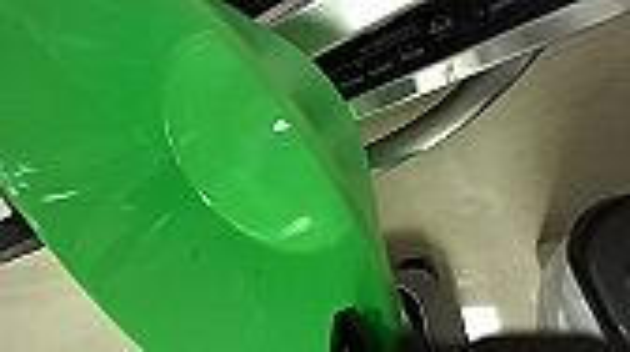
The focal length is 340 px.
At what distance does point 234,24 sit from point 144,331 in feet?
0.607

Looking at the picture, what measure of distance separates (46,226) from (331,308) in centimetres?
16.6

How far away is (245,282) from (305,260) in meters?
0.041

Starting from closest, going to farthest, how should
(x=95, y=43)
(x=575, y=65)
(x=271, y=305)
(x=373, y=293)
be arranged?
1. (x=373, y=293)
2. (x=95, y=43)
3. (x=271, y=305)
4. (x=575, y=65)

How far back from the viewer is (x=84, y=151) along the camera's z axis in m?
0.191

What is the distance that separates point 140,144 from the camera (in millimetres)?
201

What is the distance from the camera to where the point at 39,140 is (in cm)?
18.2

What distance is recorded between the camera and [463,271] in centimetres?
78.5

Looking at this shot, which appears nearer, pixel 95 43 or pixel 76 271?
pixel 95 43

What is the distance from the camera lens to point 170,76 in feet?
0.586

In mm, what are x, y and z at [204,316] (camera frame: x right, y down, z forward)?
(-63, 81, 195)

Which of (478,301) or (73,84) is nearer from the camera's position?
(73,84)

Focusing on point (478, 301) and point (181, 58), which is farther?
point (478, 301)

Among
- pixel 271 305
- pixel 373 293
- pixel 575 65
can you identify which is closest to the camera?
pixel 373 293

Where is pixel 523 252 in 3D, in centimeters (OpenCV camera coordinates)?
(45.7, 16.9, 74.1)

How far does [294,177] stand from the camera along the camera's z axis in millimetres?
184

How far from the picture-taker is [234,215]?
20.9cm

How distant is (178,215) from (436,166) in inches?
29.29

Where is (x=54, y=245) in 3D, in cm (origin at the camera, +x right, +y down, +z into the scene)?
(-14.9, 4.0, 19.4)

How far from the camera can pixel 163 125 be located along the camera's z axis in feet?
0.658

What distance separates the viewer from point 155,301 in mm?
197

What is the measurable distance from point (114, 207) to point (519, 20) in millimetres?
280

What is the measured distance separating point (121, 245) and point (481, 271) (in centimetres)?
77.5
